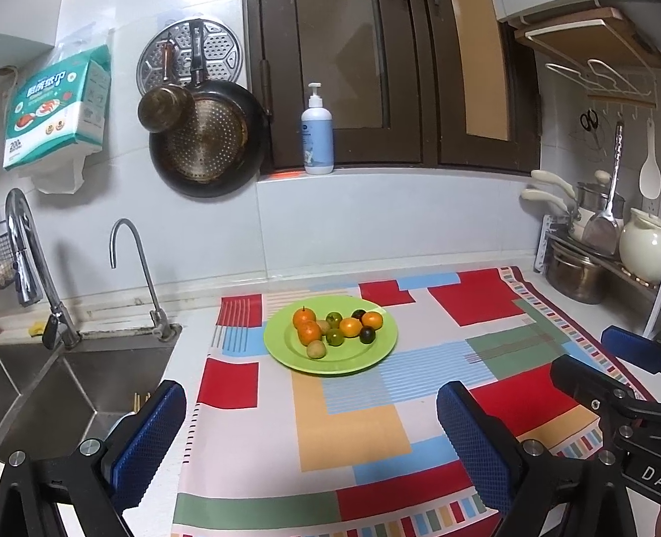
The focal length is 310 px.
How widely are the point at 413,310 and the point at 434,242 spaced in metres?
0.179

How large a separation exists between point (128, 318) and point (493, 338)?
74.9cm

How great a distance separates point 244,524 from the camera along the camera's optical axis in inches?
8.18

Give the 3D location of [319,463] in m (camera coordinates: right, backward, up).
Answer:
(-0.009, -0.281, -0.209)

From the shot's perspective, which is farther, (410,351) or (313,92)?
(313,92)

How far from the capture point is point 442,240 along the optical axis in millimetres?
661

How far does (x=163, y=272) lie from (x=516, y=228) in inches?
33.30

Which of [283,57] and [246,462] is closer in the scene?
[246,462]

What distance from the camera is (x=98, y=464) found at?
5.0cm

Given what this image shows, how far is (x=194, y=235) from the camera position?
0.568 m

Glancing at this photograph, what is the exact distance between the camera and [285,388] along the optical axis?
39.4 cm

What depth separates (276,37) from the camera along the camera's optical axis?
0.496 m

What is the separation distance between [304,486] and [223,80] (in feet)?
2.030

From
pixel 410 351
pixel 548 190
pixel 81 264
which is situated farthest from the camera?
pixel 548 190

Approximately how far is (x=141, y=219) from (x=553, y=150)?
40.19 inches

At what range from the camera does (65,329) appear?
0.474 metres

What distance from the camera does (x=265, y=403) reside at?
0.366 meters

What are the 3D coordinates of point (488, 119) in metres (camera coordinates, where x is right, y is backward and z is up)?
(0.401, -0.636, 0.384)

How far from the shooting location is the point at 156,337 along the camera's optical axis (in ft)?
1.733

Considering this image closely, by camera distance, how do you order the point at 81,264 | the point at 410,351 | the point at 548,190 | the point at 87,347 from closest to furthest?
the point at 410,351
the point at 87,347
the point at 81,264
the point at 548,190

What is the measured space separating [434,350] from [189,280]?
0.502 metres

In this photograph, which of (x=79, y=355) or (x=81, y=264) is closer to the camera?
(x=79, y=355)

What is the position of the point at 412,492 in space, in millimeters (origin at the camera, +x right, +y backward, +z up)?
(87, -240, -223)
